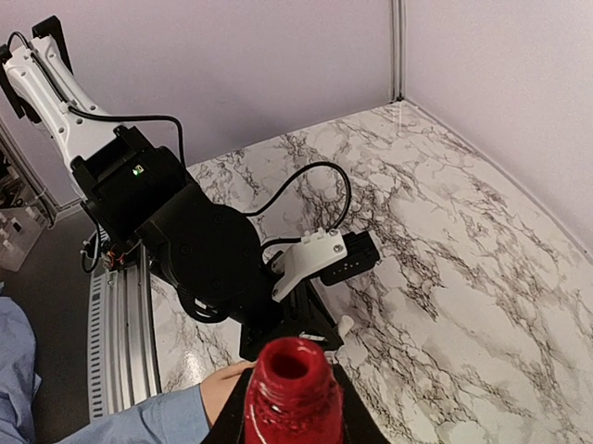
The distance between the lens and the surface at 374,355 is 371 millimeters.
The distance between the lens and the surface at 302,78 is 755 millimeters.
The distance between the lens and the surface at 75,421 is 341 millimeters.
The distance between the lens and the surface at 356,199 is 568 millimeters.
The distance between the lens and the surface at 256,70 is 703 millimeters.
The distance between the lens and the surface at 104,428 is 292 millimeters.
